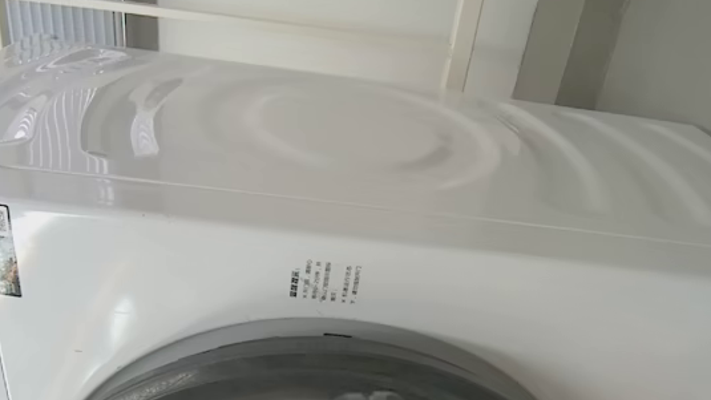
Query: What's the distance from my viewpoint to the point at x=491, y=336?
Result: approximately 17.2 in
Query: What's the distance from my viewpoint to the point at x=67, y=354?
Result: approximately 17.5 in
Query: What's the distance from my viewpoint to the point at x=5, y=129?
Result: approximately 20.8 in
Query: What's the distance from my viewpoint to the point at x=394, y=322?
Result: approximately 17.0 in
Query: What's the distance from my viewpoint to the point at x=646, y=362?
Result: approximately 17.4 in
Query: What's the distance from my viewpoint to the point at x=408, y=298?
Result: approximately 17.0 in
